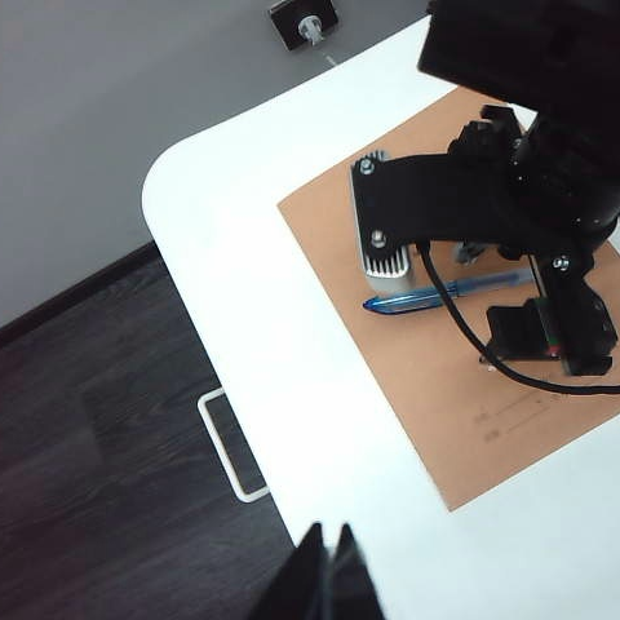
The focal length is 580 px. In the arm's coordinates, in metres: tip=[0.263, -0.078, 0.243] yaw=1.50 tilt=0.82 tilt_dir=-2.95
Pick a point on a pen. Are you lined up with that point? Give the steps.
Pen: at (407, 301)
Spot straight below the gripper: (490, 497)
Offset right in the picture ≈ -0.051 m
Offset up in the picture ≈ 0.127 m
Picture right, in the arm's axes = (cos(yaw), sin(yaw)) = (cos(1.50), sin(1.50)) = (0.071, 0.997)
Picture up, in the arm's axes = (-sin(yaw), cos(yaw)) = (-0.997, 0.071)
Move = offset right · picture right + offset up · picture up = -0.051 · (0.071, 0.997) + 0.127 · (-0.997, 0.071) = (-0.130, -0.042) m
Target = tip + move = (0.263, -0.078) + (-0.130, -0.042) = (0.133, -0.120) m
Length of the move = √((-0.130)² + (-0.042)²) = 0.137 m
Lined up (within 0.02 m)? 0.137 ≥ 0.02, so no
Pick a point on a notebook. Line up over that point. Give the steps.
Notebook: at (439, 413)
Spot straight below the gripper: (490, 497)
Offset right in the picture ≈ -0.032 m
Offset up in the picture ≈ 0.052 m
Picture right, in the arm's axes = (cos(yaw), sin(yaw)) = (cos(1.50), sin(1.50)) = (0.071, 0.997)
Picture up, in the arm's axes = (-sin(yaw), cos(yaw)) = (-0.997, 0.071)
Move = offset right · picture right + offset up · picture up = -0.032 · (0.071, 0.997) + 0.052 · (-0.997, 0.071) = (-0.054, -0.028) m
Target = tip + move = (0.263, -0.078) + (-0.054, -0.028) = (0.209, -0.106) m
Length of the move = √((-0.054)² + (-0.028)²) = 0.061 m
Lined up already (within 0.02 m)? 0.061 ≥ 0.02, so no
